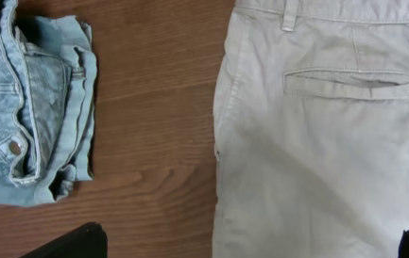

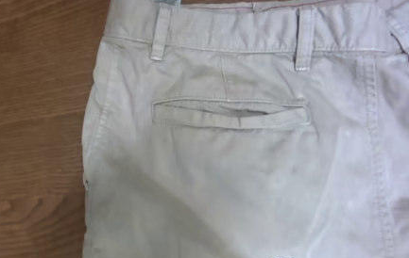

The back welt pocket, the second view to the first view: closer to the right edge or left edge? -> Right edge.
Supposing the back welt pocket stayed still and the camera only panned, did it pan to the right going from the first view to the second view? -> Yes.
